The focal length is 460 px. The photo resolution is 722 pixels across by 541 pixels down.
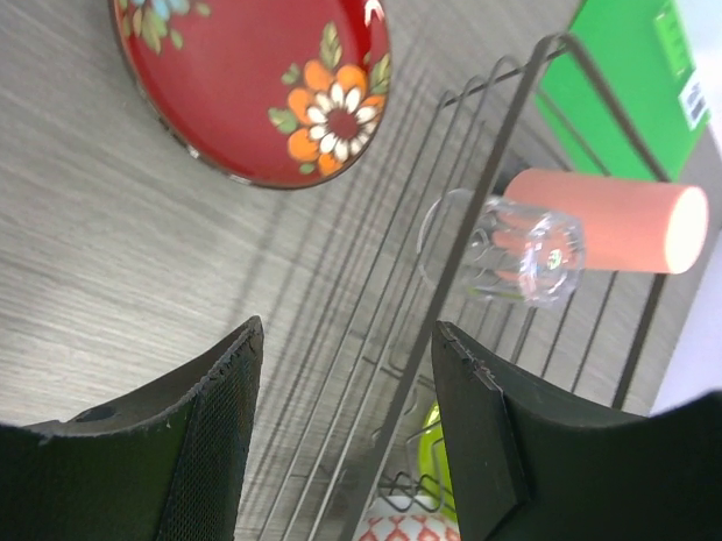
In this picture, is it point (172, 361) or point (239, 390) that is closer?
point (239, 390)

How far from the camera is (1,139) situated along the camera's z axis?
20.9cm

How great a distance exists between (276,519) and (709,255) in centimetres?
81.7

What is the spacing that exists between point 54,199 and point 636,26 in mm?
575

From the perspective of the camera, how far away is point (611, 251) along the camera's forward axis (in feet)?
1.078

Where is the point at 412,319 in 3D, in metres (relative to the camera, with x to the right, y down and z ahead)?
(0.043, 0.041, 0.383)

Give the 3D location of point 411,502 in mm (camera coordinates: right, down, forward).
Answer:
(43, 195, 381)

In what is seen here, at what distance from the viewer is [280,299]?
0.308 meters

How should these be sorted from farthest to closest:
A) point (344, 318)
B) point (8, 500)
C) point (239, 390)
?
point (344, 318)
point (239, 390)
point (8, 500)

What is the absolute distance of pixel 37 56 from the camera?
21.1 cm

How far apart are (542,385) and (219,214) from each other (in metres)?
0.227

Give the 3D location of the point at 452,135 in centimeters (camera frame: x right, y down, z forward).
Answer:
(7.5, -11.0, 37.3)

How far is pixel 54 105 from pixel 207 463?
210 millimetres

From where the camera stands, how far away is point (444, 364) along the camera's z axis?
0.127 meters

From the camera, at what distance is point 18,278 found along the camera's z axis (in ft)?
0.727

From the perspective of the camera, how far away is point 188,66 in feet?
0.726

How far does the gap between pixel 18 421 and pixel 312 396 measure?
6.93 inches

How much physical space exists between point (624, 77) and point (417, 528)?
19.88 inches

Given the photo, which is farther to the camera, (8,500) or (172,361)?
(172,361)

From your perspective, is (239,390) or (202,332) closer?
(239,390)

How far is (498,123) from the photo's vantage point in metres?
0.403

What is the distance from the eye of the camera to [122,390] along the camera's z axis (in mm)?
259

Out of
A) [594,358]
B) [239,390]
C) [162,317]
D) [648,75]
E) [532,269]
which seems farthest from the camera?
[594,358]
